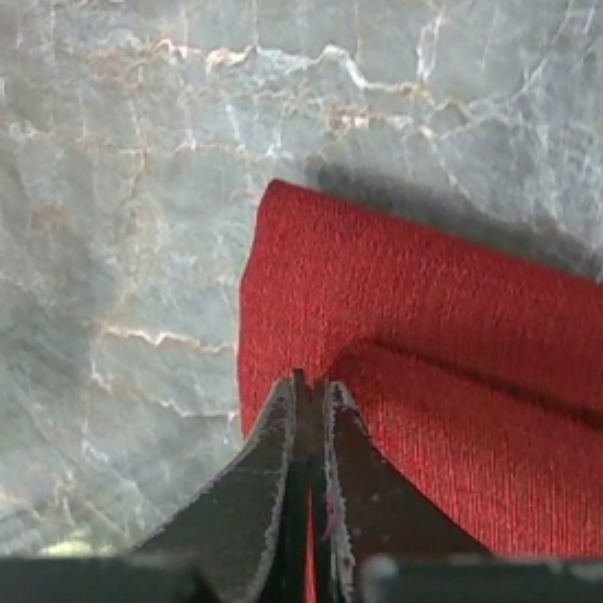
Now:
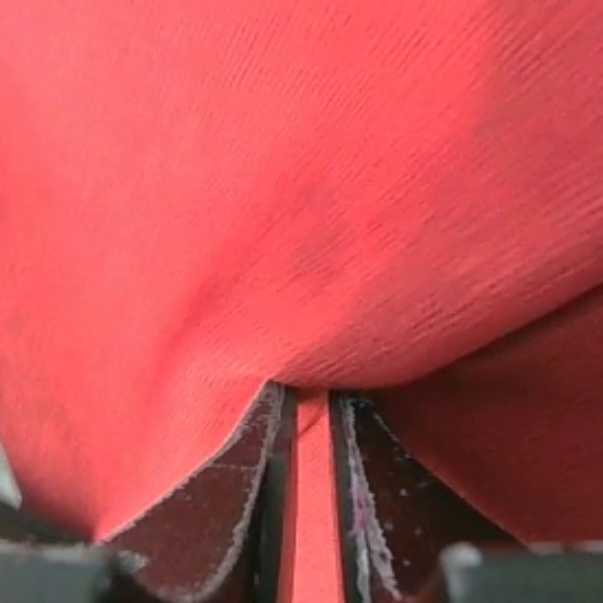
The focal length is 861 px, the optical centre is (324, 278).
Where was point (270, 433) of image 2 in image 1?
on the gripper
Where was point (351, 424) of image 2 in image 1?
on the gripper
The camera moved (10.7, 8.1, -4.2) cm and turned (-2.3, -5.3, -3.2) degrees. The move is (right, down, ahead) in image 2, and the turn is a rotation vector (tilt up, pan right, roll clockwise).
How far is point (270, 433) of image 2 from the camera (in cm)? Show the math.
Match in image 1: it moves with the camera, so can't triangulate
Depth ~ 11.6 cm
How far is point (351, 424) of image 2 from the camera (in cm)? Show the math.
Match in image 1: it moves with the camera, so can't triangulate
Depth ~ 12.2 cm
